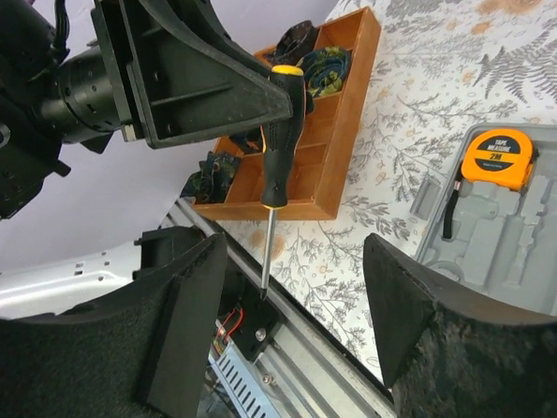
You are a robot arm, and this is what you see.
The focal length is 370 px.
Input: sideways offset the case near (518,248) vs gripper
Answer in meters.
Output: 0.19 meters right
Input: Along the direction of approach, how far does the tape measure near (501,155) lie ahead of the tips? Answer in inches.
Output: about 7 inches
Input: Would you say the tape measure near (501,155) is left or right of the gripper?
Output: right
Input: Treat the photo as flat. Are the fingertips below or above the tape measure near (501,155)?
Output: below
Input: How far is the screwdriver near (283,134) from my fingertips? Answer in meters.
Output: about 0.08 meters
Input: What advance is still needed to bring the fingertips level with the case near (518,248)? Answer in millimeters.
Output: about 87 millimeters
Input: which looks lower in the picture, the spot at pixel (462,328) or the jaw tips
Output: the spot at pixel (462,328)
